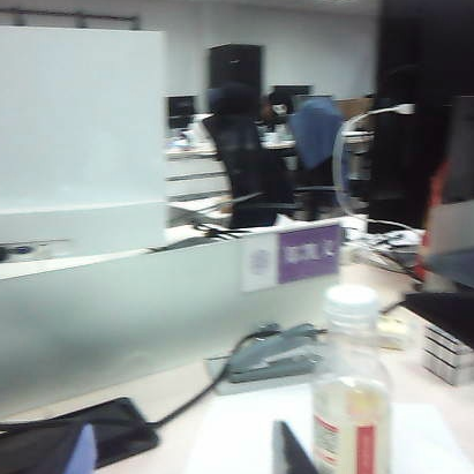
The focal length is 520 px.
- In this wrist-cam shot, is the whitish rounded cap at (353, 305) on the left or the right side of the fingers?
- right
- sideways move needed to align with the plastic bottle at (351, 388)?
- right: 0.098 m
- Tell me how much farther the gripper must advance to line up with the whitish rounded cap at (353, 305).
- 0.255 m
